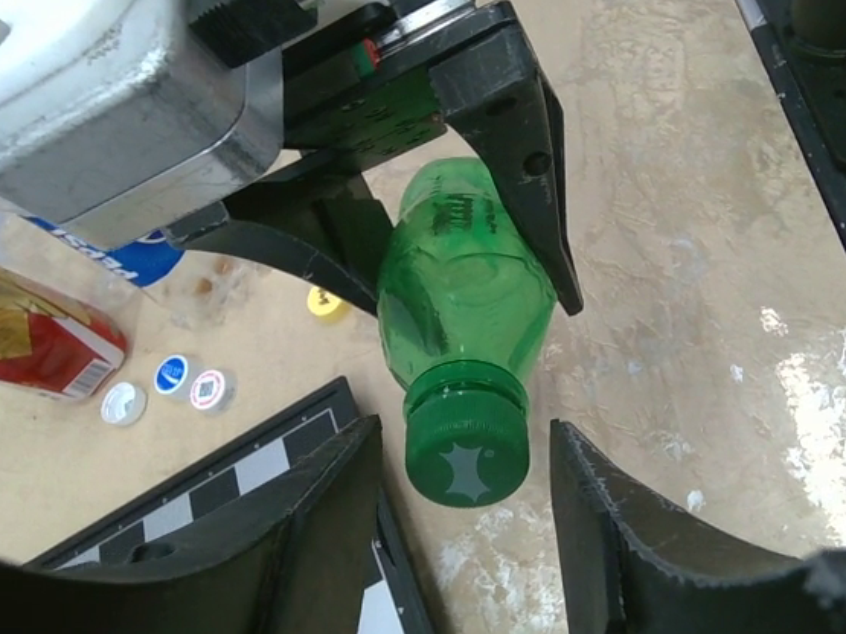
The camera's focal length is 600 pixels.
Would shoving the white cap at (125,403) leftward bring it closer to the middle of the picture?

no

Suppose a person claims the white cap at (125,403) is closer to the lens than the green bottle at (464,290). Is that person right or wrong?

wrong

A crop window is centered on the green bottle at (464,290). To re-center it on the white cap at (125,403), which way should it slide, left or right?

left

